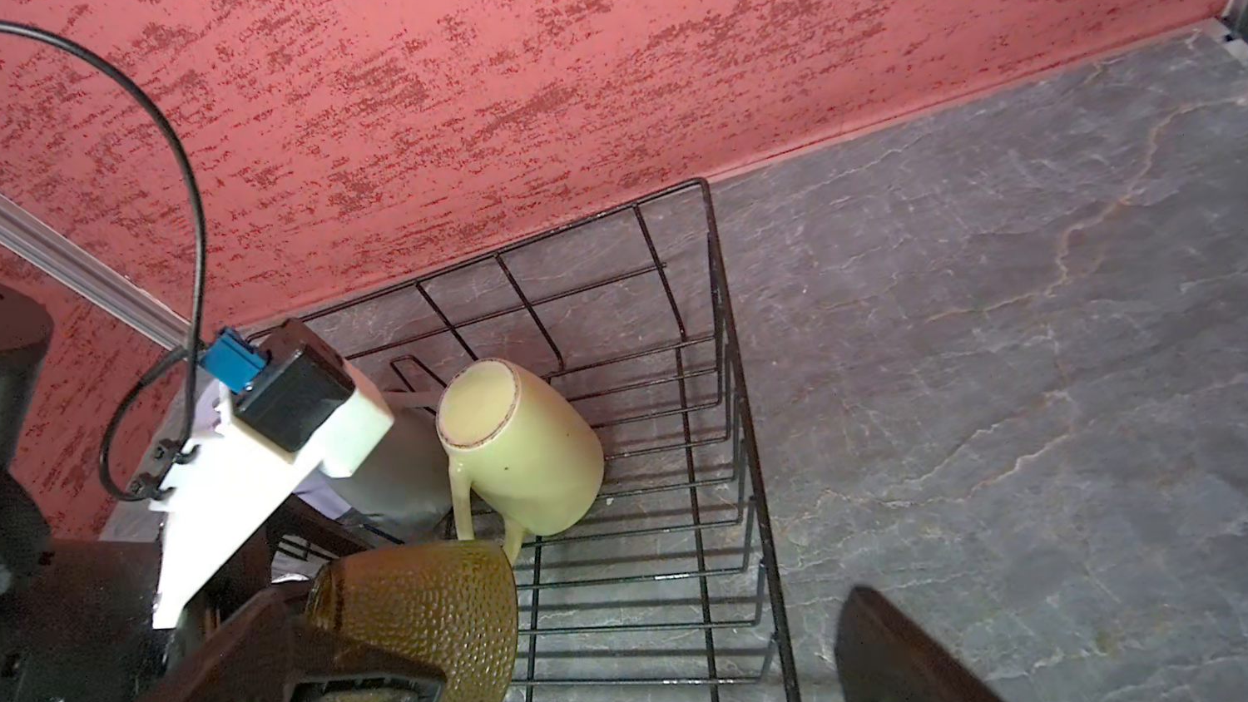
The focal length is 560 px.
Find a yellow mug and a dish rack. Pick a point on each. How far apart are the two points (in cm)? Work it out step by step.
Yellow mug: at (523, 447), depth: about 32.2 cm
Dish rack: at (656, 645), depth: about 33.8 cm
Offset across the image: about 14.0 cm
Depth offset = 33.8 - 32.2 = 1.6 cm
Total distance = sqrt(offset across the image^2 + depth offset^2) = sqrt(14.0^2 + 1.6^2) = 14.1 cm
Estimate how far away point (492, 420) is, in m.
0.319
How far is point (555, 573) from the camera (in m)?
0.390
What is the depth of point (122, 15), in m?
0.485
